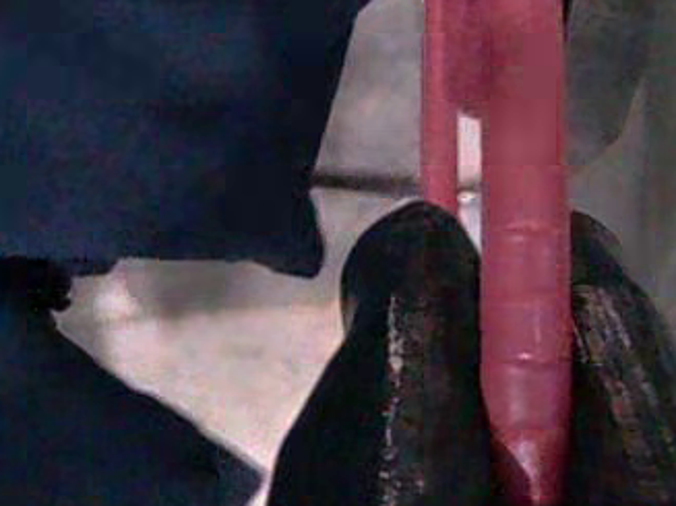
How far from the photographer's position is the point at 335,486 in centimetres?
6.0

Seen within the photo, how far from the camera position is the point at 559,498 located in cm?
6.4

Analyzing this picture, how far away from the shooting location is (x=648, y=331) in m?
0.066

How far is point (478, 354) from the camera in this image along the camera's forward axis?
67 mm

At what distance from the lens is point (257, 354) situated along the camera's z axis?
776 mm

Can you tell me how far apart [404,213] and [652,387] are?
0.031 m

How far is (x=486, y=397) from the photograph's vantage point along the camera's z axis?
0.211 ft

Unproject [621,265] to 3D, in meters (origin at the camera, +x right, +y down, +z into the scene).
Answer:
(0.025, 0.001, 0.072)

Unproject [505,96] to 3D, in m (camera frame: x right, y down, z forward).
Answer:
(0.013, -0.012, 0.064)

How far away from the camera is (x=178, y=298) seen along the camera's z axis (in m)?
0.795

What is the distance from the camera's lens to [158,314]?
31.15 inches
